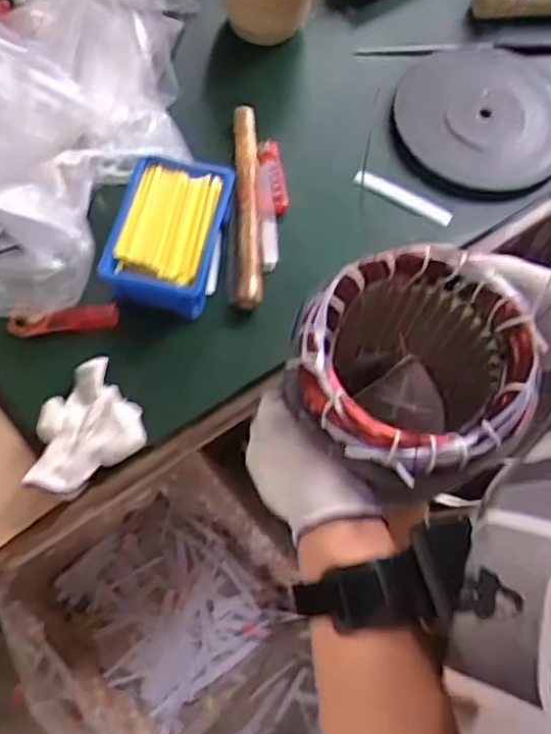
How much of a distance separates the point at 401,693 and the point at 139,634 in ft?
3.038

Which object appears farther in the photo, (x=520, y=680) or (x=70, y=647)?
(x=70, y=647)

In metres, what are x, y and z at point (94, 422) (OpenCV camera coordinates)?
(-0.161, 0.049, 0.595)

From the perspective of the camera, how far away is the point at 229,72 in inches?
33.42

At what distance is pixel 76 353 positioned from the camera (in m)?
0.707

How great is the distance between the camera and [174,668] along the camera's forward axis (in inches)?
44.43

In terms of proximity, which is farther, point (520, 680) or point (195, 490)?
point (195, 490)

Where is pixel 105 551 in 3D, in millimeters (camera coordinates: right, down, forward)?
(-309, 334, 1206)

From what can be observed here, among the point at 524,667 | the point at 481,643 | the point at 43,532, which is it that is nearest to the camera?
the point at 524,667

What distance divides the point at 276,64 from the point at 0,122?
14.93 inches

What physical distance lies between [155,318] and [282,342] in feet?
1.169

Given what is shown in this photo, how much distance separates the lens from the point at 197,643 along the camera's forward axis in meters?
1.145

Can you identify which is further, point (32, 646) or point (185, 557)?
point (185, 557)

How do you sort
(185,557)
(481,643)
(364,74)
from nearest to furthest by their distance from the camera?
(481,643) < (364,74) < (185,557)

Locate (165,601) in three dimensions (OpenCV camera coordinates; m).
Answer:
(-0.191, 0.409, 1.155)

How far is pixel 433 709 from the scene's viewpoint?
0.334 meters

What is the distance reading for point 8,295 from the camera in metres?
0.677

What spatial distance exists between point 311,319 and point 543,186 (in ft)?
1.597

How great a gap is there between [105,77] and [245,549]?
0.799 metres

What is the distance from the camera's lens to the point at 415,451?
387 mm

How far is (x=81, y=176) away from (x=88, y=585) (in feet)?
2.542

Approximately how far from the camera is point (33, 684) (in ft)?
3.500

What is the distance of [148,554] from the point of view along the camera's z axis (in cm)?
123.0
